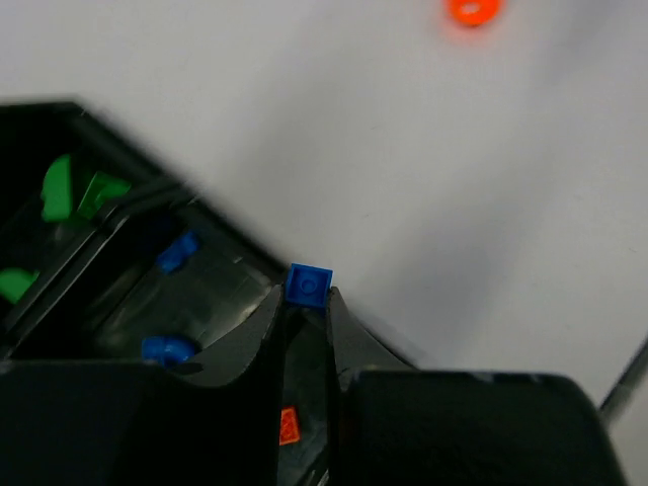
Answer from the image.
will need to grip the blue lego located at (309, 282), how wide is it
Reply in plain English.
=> The physical width of the blue lego located at (309, 282) comes out to 1.5 cm.
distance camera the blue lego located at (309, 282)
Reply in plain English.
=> In camera coordinates, the blue lego located at (309, 282) has a depth of 14.2 cm.
